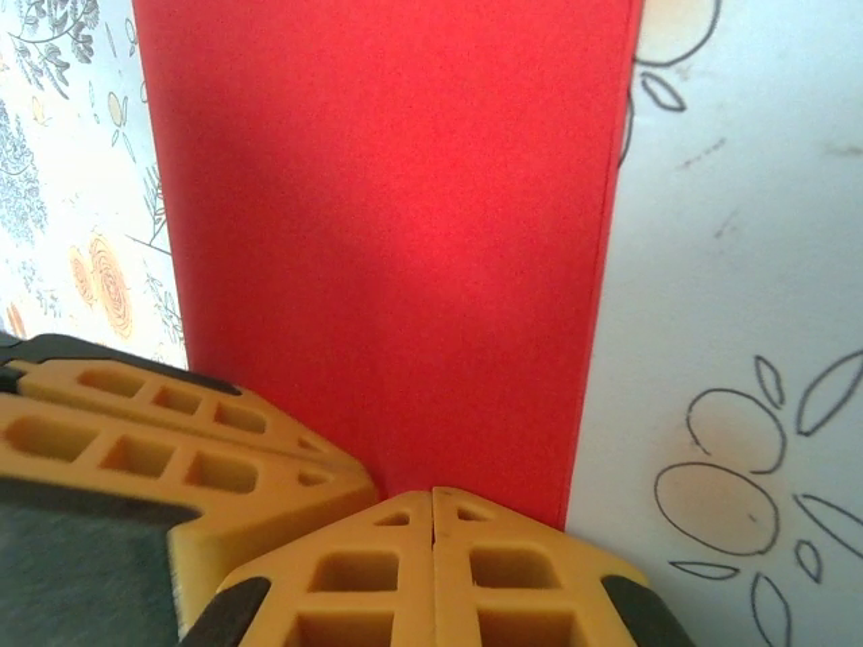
To get the tool pointing straight at the red sheet at [387, 169], which way do I go and by how much? No need to be exact. Answer in a sentence.
Centering the claw on the red sheet at [387, 169] means moving it 0.01m to the left and 0.06m up.
How far must the end effector move forward until its tips are level with the red sheet at [387, 169]? No need to be exact. Answer in a sentence.
Along where the gripper points, the separation between its tips and the red sheet at [387, 169] is 0.01m.
